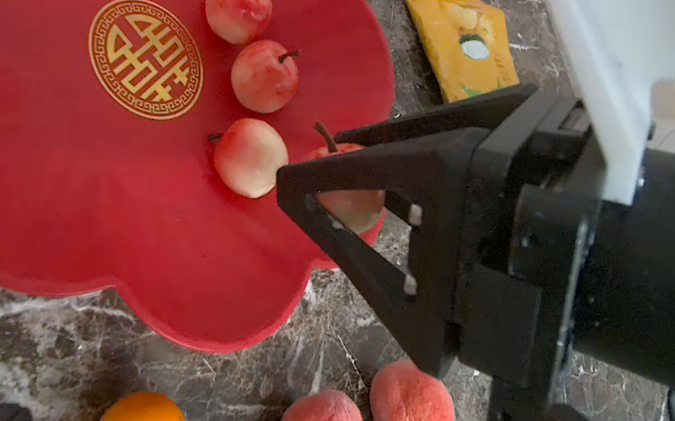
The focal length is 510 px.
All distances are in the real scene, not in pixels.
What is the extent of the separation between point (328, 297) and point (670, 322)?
0.186 metres

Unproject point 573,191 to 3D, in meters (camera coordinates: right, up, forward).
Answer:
(0.050, 0.005, 0.117)

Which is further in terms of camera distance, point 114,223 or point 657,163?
point 114,223

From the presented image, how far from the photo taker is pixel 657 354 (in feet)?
0.445

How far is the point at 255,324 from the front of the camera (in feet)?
0.646

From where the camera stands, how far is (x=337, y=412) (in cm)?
23.5

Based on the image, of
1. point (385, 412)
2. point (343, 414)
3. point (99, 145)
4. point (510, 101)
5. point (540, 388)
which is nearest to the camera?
point (540, 388)

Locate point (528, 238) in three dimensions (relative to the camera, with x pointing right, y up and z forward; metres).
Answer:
(0.040, -0.005, 0.117)

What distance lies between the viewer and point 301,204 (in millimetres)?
186

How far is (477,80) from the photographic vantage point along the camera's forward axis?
0.439 metres

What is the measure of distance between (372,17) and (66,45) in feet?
0.551

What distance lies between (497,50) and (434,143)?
1.288 feet

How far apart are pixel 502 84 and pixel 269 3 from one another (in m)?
0.279

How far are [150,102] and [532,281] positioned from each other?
0.599 ft

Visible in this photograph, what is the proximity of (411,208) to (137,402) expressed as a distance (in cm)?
11.9

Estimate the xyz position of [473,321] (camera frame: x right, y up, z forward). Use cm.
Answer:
(3.2, -2.4, 13.3)

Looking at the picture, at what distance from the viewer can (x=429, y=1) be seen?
1.431 feet

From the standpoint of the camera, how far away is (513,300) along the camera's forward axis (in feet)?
0.409

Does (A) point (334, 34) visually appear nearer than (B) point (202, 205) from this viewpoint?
No

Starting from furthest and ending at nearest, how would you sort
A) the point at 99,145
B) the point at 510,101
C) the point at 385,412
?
the point at 385,412, the point at 99,145, the point at 510,101

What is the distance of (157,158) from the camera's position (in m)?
0.230

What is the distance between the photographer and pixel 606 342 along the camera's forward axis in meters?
0.141

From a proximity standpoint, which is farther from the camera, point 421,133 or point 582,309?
point 421,133
